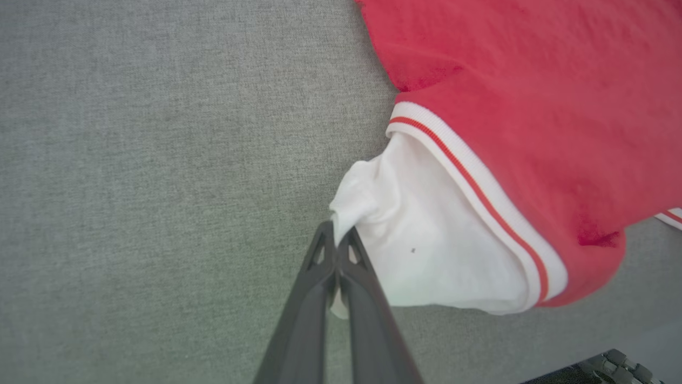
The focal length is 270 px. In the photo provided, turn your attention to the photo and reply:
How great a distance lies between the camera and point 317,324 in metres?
0.063

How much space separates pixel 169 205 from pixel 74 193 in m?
0.045

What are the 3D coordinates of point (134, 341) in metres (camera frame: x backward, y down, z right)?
(-0.118, 0.067, -0.092)

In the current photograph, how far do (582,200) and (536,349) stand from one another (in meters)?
0.085

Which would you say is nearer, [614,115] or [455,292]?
[455,292]

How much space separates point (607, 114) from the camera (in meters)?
0.153

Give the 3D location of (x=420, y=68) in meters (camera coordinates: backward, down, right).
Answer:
(-0.136, -0.064, 0.041)

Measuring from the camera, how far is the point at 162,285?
12.2 centimetres

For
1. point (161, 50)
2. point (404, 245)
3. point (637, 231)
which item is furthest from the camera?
point (637, 231)

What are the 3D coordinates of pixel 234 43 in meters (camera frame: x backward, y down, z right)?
(-0.139, -0.079, -0.056)

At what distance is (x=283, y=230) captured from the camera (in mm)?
130

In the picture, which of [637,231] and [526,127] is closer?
[526,127]

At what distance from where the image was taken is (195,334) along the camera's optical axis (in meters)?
0.122

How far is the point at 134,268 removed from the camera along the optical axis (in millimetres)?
121

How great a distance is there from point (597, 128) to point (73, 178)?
0.276 metres

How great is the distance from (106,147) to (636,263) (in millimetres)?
303

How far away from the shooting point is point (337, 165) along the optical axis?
13.6cm

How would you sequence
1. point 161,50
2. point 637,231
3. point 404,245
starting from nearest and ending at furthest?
point 404,245, point 161,50, point 637,231

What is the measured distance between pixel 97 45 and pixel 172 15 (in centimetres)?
4.1

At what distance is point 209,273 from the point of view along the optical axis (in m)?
0.125

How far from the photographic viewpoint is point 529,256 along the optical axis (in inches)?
4.21

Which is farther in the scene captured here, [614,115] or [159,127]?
[614,115]

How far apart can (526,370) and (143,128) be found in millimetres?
237
